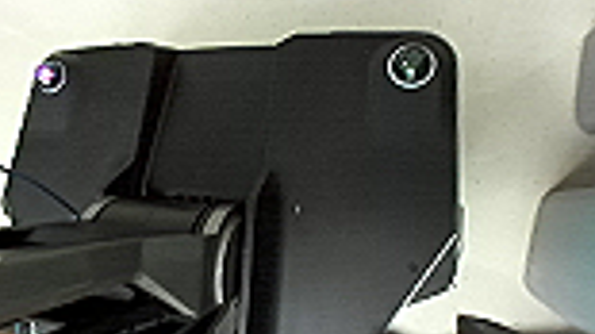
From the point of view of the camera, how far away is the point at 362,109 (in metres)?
0.418

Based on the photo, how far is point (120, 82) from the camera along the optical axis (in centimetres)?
51.0

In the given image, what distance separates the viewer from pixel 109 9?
84.4 cm

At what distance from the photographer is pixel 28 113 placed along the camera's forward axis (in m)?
0.533

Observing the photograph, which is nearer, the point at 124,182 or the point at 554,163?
the point at 124,182

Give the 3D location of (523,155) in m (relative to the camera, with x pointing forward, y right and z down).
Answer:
(0.623, 0.402, -0.021)

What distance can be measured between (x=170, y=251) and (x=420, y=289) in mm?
261

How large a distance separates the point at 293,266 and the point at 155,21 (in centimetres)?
70.8

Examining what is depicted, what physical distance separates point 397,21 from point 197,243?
1.965 ft

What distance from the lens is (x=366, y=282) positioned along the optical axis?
1.238ft

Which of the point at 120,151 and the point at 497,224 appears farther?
the point at 497,224

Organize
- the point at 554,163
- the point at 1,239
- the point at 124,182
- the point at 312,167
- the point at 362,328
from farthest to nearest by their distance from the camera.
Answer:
the point at 554,163 → the point at 124,182 → the point at 312,167 → the point at 362,328 → the point at 1,239

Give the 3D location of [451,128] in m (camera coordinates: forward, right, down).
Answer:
(0.399, 0.175, -0.044)

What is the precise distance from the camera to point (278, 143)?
425 mm

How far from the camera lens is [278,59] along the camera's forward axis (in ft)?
1.485

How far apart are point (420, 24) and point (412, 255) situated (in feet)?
1.643

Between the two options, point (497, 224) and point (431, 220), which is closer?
point (431, 220)

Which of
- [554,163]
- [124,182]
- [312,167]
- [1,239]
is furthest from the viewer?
[554,163]

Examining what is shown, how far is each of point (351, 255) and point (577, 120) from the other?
517mm

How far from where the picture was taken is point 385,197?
0.396 m

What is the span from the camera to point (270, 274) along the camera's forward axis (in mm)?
386

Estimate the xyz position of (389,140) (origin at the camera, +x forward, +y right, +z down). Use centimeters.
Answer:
(40.6, 10.7, -3.1)

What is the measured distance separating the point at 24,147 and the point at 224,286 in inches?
16.44
